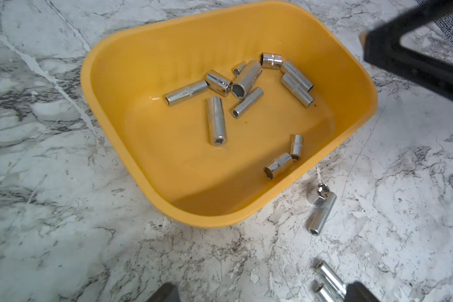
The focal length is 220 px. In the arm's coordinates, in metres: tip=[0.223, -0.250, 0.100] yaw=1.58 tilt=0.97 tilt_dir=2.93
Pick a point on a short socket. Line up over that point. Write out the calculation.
Short socket: at (322, 189)
Going straight down, the gripper lands at: (224, 289)
Gap right in the picture ≈ 0.088 m
Gap up in the picture ≈ 0.079 m
Picture right, in the arm's axes = (cos(yaw), sin(yaw)) = (cos(1.58), sin(1.58)) = (-0.009, 1.000)
Picture up, in the arm's axes = (-sin(yaw), cos(yaw)) = (-1.000, -0.009)
Move = gap right * picture right + gap up * picture up = 0.088 * (-0.009, 1.000) + 0.079 * (-1.000, -0.009) = (-0.080, 0.087) m
Goal = tip + move = (0.223, -0.250) + (-0.080, 0.087) = (0.143, -0.163) m
Length of the move = sqrt((-0.080)^2 + 0.087^2) = 0.118 m
Lined up already (within 0.02 m)? 0.118 >= 0.02, so no
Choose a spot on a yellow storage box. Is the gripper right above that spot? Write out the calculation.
Yellow storage box: at (175, 164)
Going straight down, the gripper lands at: (224, 289)
Gap right in the picture ≈ -0.049 m
Gap up in the picture ≈ 0.092 m
Picture right, in the arm's axes = (cos(yaw), sin(yaw)) = (cos(1.58), sin(1.58)) = (-0.009, 1.000)
Picture up, in the arm's axes = (-sin(yaw), cos(yaw)) = (-1.000, -0.009)
Move = gap right * picture right + gap up * picture up = -0.049 * (-0.009, 1.000) + 0.092 * (-1.000, -0.009) = (-0.092, -0.050) m
Goal = tip + move = (0.223, -0.250) + (-0.092, -0.050) = (0.131, -0.300) m
Length of the move = sqrt((-0.092)^2 + (-0.050)^2) = 0.105 m
Lined up (within 0.02 m)? 0.105 >= 0.02, so no
